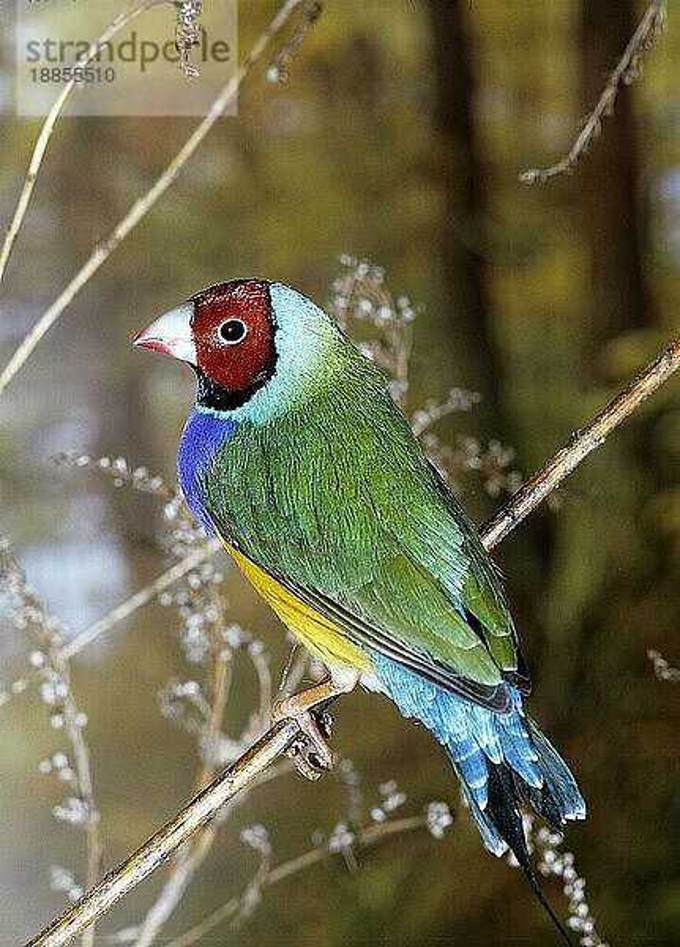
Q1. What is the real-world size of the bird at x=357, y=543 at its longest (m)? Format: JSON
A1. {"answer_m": 0.125}

